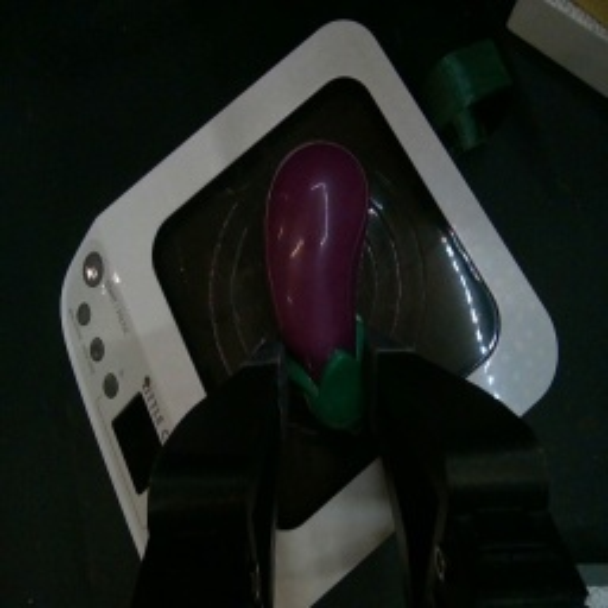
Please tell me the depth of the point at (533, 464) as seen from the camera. The point at (533, 464) sits about 2.8 inches away.
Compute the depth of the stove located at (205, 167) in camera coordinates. It's roughly 6.9 inches from the lens.
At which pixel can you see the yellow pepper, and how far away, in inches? I can't see the yellow pepper here.
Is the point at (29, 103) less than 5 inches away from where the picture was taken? No.
